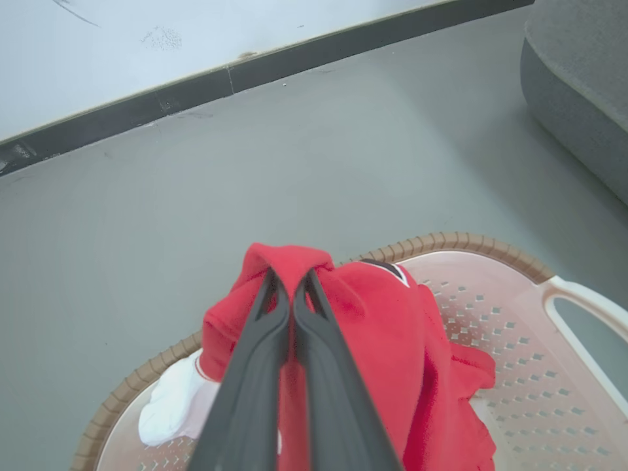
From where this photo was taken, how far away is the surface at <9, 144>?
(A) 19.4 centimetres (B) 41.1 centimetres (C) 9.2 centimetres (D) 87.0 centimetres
(B) 41.1 centimetres
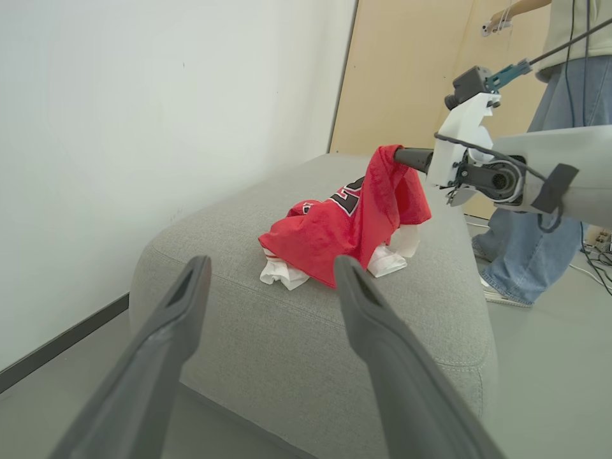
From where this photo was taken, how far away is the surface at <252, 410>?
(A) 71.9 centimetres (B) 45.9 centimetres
(B) 45.9 centimetres
